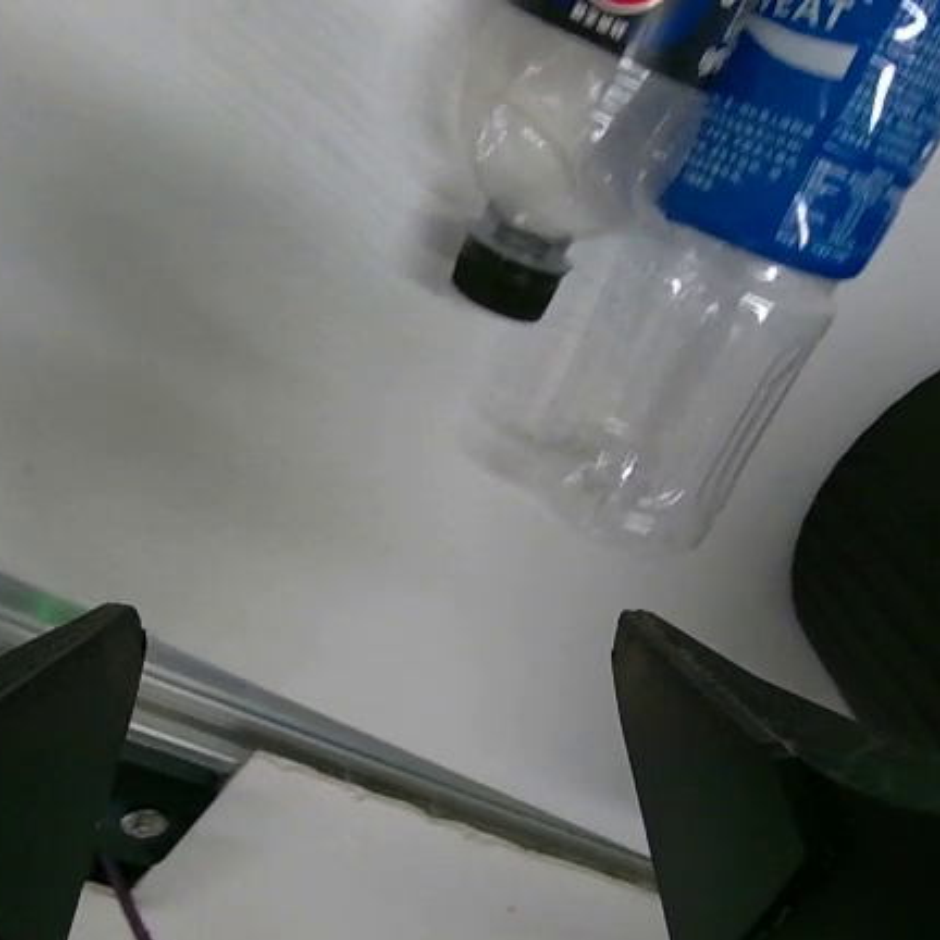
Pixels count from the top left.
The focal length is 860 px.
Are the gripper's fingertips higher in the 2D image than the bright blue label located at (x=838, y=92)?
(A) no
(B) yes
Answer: A
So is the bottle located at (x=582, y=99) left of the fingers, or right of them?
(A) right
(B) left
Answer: A
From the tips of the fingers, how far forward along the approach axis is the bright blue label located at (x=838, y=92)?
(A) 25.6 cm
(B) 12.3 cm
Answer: B
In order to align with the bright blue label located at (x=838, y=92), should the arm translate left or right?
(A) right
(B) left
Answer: A
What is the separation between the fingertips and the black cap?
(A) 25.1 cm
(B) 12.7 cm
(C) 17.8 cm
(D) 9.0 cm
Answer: B
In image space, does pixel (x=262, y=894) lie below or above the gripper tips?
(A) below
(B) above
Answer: A
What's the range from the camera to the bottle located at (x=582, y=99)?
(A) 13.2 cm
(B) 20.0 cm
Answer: B
